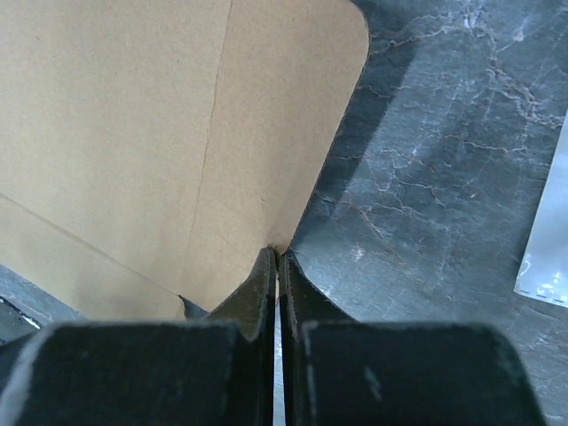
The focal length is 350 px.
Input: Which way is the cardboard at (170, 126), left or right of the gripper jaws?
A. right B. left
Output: B
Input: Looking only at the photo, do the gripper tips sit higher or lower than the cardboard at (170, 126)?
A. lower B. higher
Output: A
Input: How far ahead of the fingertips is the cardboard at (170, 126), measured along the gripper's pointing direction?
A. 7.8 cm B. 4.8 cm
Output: B
